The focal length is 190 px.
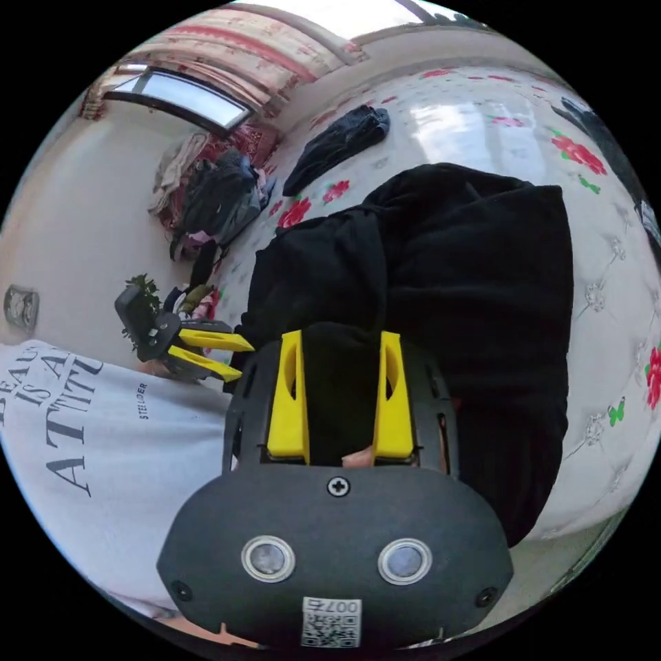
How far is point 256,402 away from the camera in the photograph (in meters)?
0.074

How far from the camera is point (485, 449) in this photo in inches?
4.44

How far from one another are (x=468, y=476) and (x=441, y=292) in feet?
0.531

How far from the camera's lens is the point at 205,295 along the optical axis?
695 millimetres

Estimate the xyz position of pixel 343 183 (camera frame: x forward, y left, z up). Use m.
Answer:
(0.360, -0.030, 0.351)

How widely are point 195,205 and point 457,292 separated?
2.805 ft

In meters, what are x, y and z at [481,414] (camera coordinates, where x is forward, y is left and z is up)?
(0.123, -0.125, -0.064)

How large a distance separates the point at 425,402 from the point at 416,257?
0.152m

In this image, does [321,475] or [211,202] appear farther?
[211,202]

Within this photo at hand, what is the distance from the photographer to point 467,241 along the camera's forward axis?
137 millimetres

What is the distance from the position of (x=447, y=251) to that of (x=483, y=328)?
3.04 inches

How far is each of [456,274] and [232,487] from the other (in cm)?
20.0

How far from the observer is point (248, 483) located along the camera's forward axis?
1.70 inches

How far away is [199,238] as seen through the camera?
90.1cm

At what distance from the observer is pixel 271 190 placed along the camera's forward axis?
66.9cm

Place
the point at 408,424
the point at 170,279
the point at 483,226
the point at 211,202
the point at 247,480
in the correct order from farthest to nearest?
the point at 170,279
the point at 211,202
the point at 483,226
the point at 408,424
the point at 247,480

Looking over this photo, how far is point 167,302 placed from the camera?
597mm

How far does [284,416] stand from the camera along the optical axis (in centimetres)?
7.0

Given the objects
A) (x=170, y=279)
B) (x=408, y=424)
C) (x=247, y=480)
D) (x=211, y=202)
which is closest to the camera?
(x=247, y=480)

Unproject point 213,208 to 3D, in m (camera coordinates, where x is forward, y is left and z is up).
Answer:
(0.557, 0.449, 0.490)

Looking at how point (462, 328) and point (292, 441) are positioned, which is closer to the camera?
point (292, 441)

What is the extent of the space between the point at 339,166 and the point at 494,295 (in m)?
0.518
